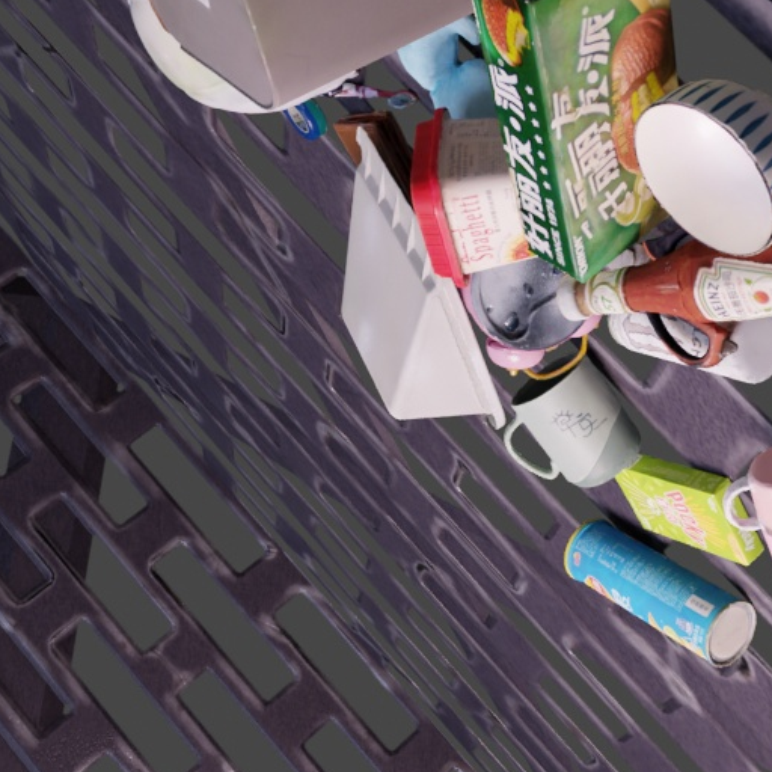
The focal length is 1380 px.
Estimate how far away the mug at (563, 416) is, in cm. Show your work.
Edges: (530, 379), (590, 487)
Physical size across the view ≈ 11.5 cm
Apparent size = √((590 − 530)² + (487 − 379)²) = 124 px
Depth = focal length × physical size / apparent size = 1380 × 11.5 / 124 = 128.0 cm
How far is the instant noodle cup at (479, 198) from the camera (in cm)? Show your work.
Edges: (438, 109), (481, 271)
Physical size across the view ≈ 12.8 cm
Apparent size = √((481 − 438)² + (271 − 109)²) = 168 px
Depth = focal length × physical size / apparent size = 1380 × 12.8 / 168 = 105.1 cm
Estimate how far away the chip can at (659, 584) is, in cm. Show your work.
Edges: (568, 539), (750, 644)
Physical size across the view ≈ 21.5 cm
Apparent size = √((750 − 568)² + (644 − 539)²) = 210 px
Depth = focal length × physical size / apparent size = 1380 × 21.5 / 210 = 141.3 cm
